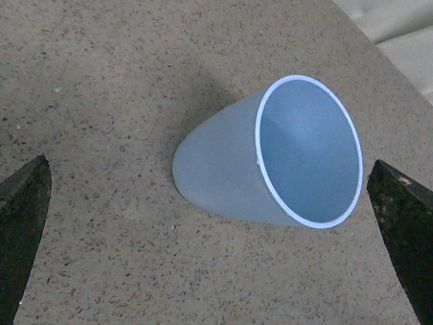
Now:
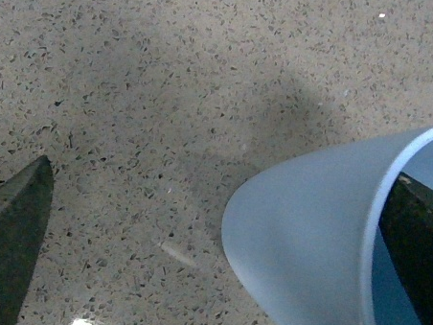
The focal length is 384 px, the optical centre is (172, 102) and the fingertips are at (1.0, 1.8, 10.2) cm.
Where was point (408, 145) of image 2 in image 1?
[267, 91]
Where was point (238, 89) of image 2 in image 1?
[173, 80]
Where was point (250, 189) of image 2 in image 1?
[187, 143]
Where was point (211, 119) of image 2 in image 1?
[158, 99]
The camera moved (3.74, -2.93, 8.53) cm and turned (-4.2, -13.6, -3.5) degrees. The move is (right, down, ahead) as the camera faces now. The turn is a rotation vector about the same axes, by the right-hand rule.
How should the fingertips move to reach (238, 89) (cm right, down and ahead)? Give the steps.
Match in image 1: (173, 80)
Lens distortion: small
Corrected for the turn = (173, 80) rotated by (4.2, 13.6, 3.5) degrees = (269, 53)
Shift in y = 53 - 89 = -36 px
Pixels from centre = 53 - 102 = -49 px
Depth = (focal length * move down - pixels from centre * move ahead) / shift = (384 * (-2.93) - (-49) * 8.53) / (-36) = (-1125.12 - (-417.97)) / (-36) = -707.15 / (-36) = 19.6 cm
Right of the camera = (x - centre x) * depth / focal length = (238 - 172) * 19.6 / 384 = 3.4 cm
Down from the camera = (y - centre y) * depth / focal length = (89 - 102) * 19.6 / 384 = -0.7 cm
From the fingertips = (right, down, depth) - fingertips = (3.4, -0.7, 19.6) - (1.0, 1.8, 10.2) = (2.4, -2.5, 9.4) cm
Between the fingers? no
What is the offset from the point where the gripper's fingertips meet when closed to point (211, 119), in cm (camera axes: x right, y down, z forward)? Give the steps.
Match in image 1: (158, 99)
Lens distortion: small
Corrected for the turn = (158, 99) rotated by (4.2, 13.6, 3.5) degrees = (251, 72)
Shift in y = 72 - 119 = -47 px
Pixels from centre = 72 - 102 = -30 px
Depth = (focal length * move down - pixels from centre * move ahead) / shift = (384 * (-2.93) - (-30) * 8.53) / (-47) = (-1125.12 - (-255.9)) / (-47) = -869.22 / (-47) = 18.5 cm
Right of the camera = (x - centre x) * depth / focal length = (211 - 172) * 18.5 / 384 = 1.9 cm
Down from the camera = (y - centre y) * depth / focal length = (119 - 102) * 18.5 / 384 = 0.8 cm
From the fingertips = (right, down, depth) - fingertips = (1.9, 0.8, 18.5) - (1.0, 1.8, 10.2) = (0.9, -1.0, 8.3) cm
Between the fingers? no
